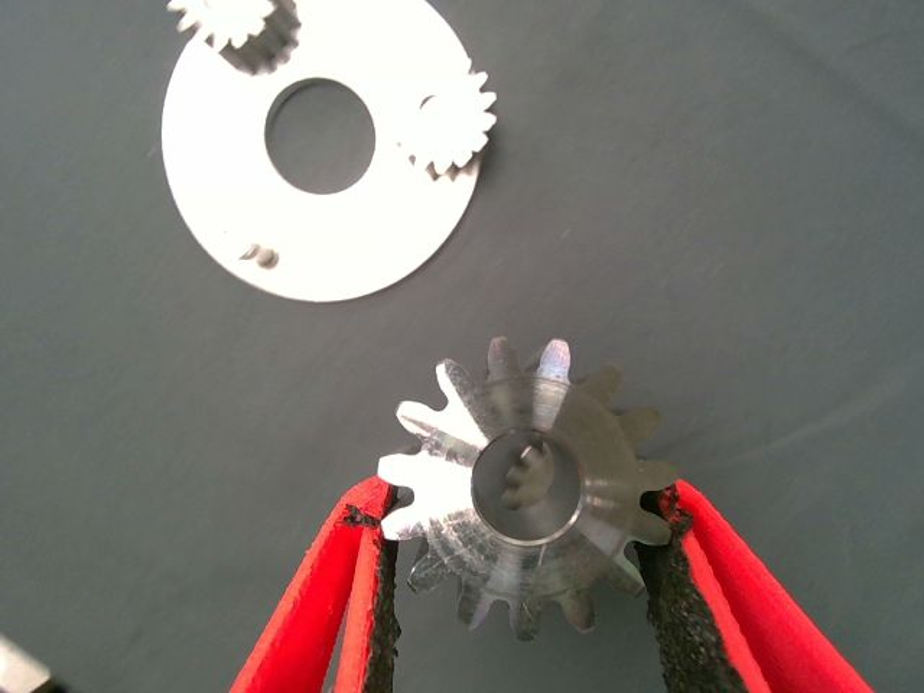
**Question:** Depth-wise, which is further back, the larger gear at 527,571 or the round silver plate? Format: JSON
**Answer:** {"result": "round silver plate"}

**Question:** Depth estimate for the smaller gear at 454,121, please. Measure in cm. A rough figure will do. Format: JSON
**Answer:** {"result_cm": 21}

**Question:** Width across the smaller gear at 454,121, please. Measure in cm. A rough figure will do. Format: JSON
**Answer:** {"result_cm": 4}

